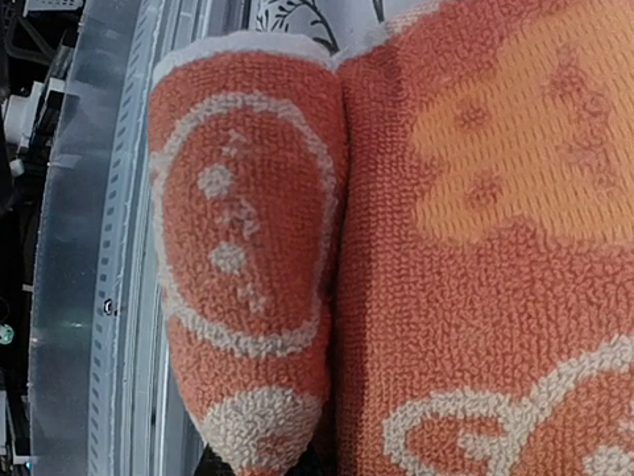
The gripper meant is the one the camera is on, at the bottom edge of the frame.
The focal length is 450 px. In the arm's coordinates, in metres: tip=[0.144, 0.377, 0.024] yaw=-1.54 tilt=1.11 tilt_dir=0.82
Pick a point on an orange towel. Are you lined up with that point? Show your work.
Orange towel: pixel (504, 372)
Where the gripper would land if lowered vertically: (275, 454)
Error right in the picture ≈ 0.054 m
Error up in the picture ≈ 0.020 m
Picture right, in the arm's axes = (cos(yaw), sin(yaw)) = (cos(-1.54), sin(-1.54)) = (0.031, -1.000)
Picture up, in the arm's axes = (-sin(yaw), cos(yaw)) = (1.000, 0.031)
Move = error right * picture right + error up * picture up = 0.054 * (0.031, -1.000) + 0.020 * (1.000, 0.031) = (0.022, -0.053) m
Target = tip + move = (0.144, 0.377) + (0.022, -0.053) = (0.166, 0.324) m
Length of the move = sqrt(0.022^2 + (-0.053)^2) = 0.057 m
Lined up (within 0.02 m)? 0.057 >= 0.02, so no
